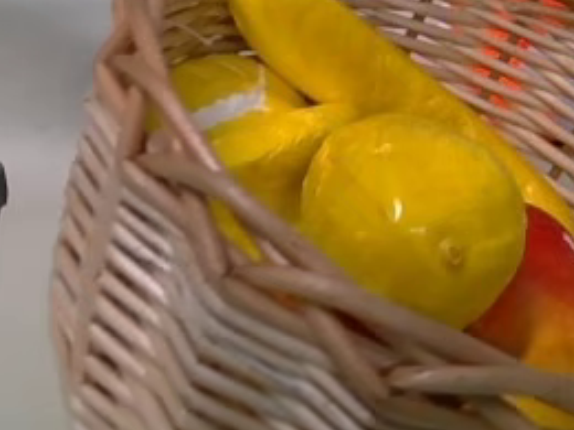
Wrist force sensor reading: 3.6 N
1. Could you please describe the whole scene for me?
A woven wicker basket stands on a pale, plain surface and holds several glossy pieces of what look like fruit. Most of them are yellow, including rounded and elongated ones, and a red and yellow one is partly visible at the right. Some bright orange-red shows through the weave at the upper right.
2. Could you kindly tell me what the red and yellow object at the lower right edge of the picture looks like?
A mango-like fruit
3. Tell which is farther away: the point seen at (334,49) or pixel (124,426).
the point seen at (334,49)
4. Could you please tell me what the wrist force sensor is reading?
3.6 N
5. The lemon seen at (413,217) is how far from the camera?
around 190 millimeters
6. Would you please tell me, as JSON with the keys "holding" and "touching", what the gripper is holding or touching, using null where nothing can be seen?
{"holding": null, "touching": null}
